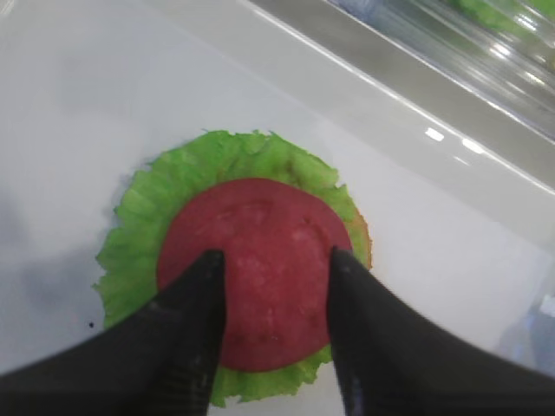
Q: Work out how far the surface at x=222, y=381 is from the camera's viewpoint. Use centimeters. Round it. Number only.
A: 18
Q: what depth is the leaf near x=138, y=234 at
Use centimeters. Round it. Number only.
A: 18
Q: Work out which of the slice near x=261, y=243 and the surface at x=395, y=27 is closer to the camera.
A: slice near x=261, y=243
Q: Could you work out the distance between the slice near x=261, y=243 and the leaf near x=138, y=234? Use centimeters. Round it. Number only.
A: 6
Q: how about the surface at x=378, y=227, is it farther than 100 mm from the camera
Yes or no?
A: yes
